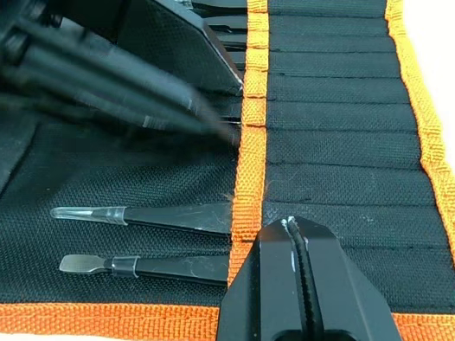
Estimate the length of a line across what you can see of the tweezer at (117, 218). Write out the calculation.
Physical size ≈ 6.1 cm
Edge pixels: (56, 218), (230, 218)
Size in the image = 230 − 56 = 174 px
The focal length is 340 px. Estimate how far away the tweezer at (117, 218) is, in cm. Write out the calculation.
Distance = focal length × physical size ÷ size in the image = 340 × 6.1 ÷ 174 = 11.9 cm
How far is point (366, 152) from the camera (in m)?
0.127
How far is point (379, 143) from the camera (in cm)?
13.0
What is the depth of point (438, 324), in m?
0.095
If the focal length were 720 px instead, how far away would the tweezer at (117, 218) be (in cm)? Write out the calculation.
Distance = focal length × physical size ÷ size in the image = 720 × 6.1 ÷ 174 = 25.2 cm
